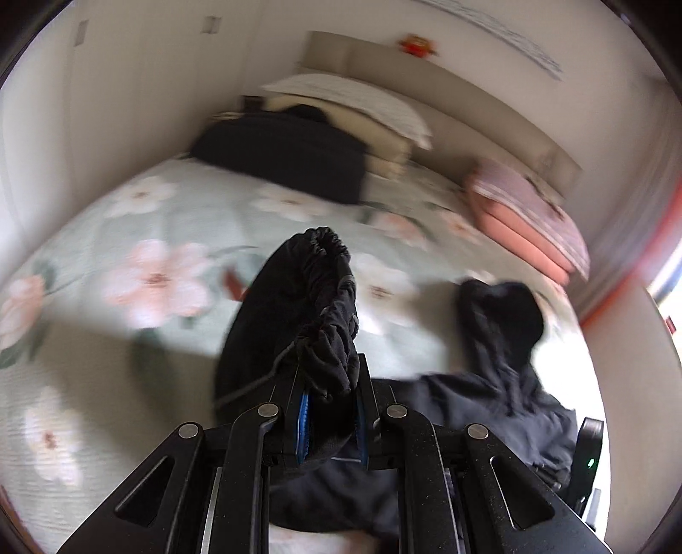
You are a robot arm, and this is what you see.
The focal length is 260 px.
**Question:** farther from camera: point x=469, y=95 than point x=377, y=264?
**Answer:** yep

**Question:** depth check: point x=519, y=318 beyond the black garment at x=290, y=157? If it isn't there, say 'missing'.
**Answer:** nope

